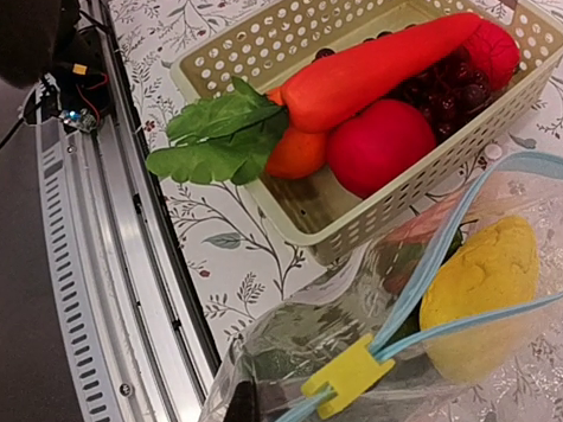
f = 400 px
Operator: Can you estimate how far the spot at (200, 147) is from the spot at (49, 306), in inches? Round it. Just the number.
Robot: 9
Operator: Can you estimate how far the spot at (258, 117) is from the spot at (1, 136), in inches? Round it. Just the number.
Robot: 17
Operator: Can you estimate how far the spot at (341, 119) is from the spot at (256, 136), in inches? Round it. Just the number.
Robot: 2
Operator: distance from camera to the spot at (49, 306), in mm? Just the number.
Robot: 338
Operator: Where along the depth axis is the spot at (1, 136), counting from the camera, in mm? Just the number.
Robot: 462
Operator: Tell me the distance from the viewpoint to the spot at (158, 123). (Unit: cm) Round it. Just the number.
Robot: 41
